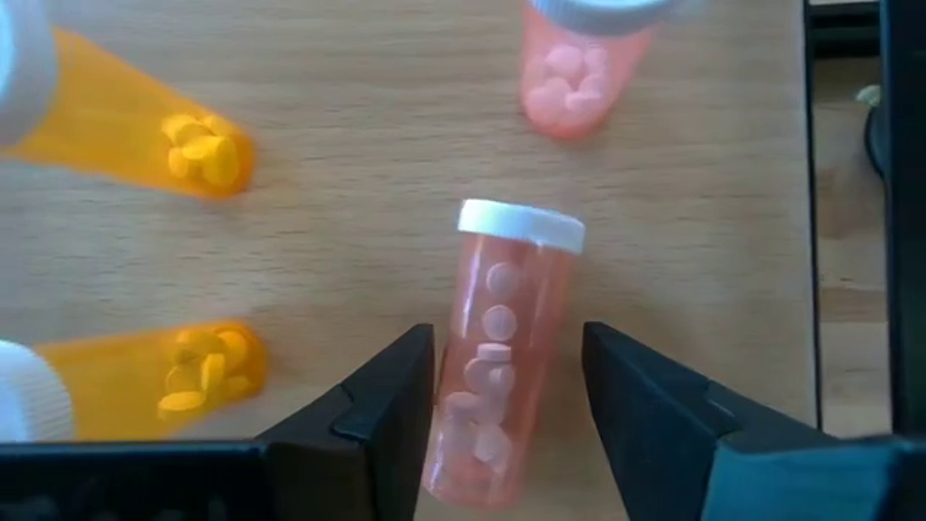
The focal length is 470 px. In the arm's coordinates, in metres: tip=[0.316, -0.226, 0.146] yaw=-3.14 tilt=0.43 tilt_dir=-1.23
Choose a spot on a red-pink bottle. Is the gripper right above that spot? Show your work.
Red-pink bottle: pixel (498, 348)
Going straight down, the gripper lands at: (518, 340)
Error right in the image: about -0.003 m
Error up in the image: about 0.000 m
Image right, in the arm's axes = (cos(yaw), sin(yaw)) = (cos(-3.14), sin(-3.14)) = (-1.000, -0.002)
Image up, in the arm's axes = (-sin(yaw), cos(yaw)) = (0.002, -1.000)
Move = error right * image right + error up * image up = -0.003 * (-1.000, -0.002) + 0.000 * (0.002, -1.000) = (0.003, 0.000) m
Target = tip + move = (0.316, -0.226) + (0.003, 0.000) = (0.319, -0.226) m
Length of the move = sqrt(0.003^2 + 0.000^2) = 0.003 m
Lined up (within 0.02 m)? 0.003 < 0.02, so yes
